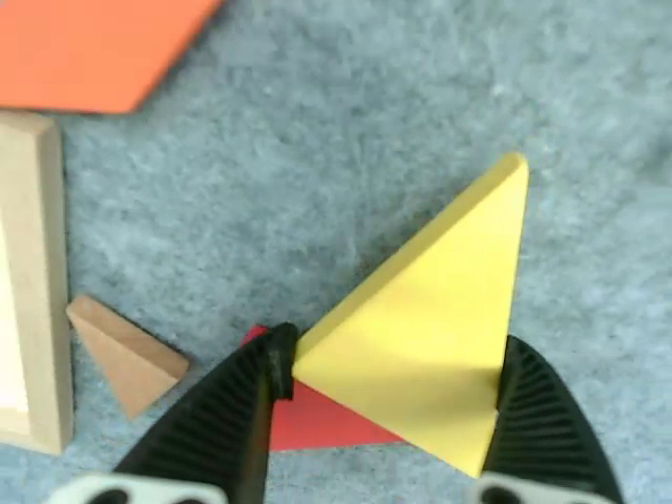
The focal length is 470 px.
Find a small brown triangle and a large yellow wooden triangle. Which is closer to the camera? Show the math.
Small brown triangle: at (127, 362), depth ≈ 13.2 cm
Large yellow wooden triangle: at (441, 295), depth ≈ 10.0 cm
Depths: 10.0 < 13.2
Closer to the camera: large yellow wooden triangle
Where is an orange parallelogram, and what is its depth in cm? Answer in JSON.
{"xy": [96, 47], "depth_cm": 8.3}
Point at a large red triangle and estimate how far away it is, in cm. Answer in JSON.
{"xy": [316, 423], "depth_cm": 14.3}
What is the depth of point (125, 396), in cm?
14.2
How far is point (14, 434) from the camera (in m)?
0.16
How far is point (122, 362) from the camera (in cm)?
13.2
